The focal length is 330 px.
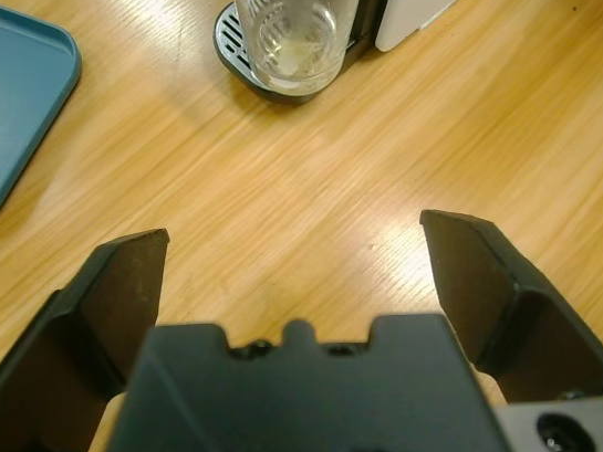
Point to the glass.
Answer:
(289, 16)

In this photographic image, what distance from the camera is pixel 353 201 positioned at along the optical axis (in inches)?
9.28

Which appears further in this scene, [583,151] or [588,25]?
[588,25]

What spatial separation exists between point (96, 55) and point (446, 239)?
287mm

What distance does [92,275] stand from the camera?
0.078 m

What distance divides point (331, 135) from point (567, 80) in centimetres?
19.4

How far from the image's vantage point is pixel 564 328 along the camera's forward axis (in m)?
0.066

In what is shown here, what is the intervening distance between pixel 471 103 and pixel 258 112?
0.528 feet

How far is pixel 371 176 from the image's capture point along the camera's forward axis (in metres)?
0.241

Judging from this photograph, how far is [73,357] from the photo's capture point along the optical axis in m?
0.070

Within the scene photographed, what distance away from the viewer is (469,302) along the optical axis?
0.090m

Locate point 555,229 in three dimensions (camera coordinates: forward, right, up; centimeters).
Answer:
(23.8, 18.0, -0.3)

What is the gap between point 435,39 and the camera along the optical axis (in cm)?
27.4

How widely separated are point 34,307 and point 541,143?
0.375 m

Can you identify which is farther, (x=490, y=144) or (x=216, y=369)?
(x=490, y=144)

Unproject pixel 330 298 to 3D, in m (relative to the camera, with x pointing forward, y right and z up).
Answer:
(0.217, 0.019, -0.049)

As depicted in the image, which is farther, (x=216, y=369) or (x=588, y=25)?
(x=588, y=25)

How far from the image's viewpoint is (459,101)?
10.26 inches
